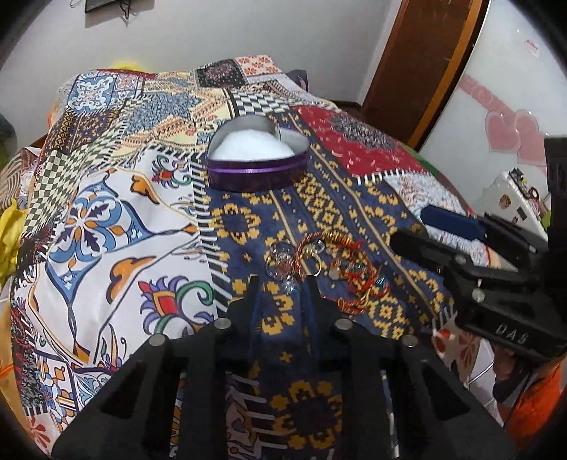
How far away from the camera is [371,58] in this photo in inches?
57.25

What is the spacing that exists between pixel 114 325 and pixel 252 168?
0.151 meters

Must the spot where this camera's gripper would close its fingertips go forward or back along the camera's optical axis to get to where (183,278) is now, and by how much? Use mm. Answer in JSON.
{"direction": "back", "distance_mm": 24}

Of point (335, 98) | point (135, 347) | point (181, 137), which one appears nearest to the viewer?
point (135, 347)

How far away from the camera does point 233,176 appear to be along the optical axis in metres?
0.178

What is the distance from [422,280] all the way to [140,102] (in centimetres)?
59.4

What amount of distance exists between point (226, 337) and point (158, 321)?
1.70 inches

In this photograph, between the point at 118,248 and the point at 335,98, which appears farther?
the point at 335,98

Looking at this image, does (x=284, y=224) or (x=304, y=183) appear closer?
(x=284, y=224)

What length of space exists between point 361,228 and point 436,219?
67 mm

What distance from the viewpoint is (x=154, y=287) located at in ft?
0.315

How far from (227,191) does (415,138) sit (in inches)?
46.94

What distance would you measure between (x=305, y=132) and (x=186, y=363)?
0.276m

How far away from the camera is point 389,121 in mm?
1583

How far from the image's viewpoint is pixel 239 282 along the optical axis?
125 millimetres

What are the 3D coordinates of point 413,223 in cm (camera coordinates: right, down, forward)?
(12.2, -0.4, 17.9)

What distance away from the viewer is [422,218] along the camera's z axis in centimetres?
15.8

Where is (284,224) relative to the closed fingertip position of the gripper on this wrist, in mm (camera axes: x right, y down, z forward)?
(0, -37, 43)

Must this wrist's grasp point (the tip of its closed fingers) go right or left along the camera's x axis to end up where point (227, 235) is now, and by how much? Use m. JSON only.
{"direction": "left", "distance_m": 0.040}

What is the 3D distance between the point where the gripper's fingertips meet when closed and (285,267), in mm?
20

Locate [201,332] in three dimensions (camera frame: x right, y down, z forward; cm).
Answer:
(-3.2, 4.0, 7.2)

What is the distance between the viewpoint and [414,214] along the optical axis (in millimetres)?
187

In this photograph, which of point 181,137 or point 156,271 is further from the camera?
point 181,137

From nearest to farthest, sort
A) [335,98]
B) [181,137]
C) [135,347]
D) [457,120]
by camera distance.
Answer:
[135,347], [181,137], [457,120], [335,98]

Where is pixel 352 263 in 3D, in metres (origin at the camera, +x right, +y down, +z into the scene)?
(0.050, 0.026, 0.155)

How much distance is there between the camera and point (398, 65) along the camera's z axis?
1.264 meters

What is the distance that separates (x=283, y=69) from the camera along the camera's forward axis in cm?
129.0
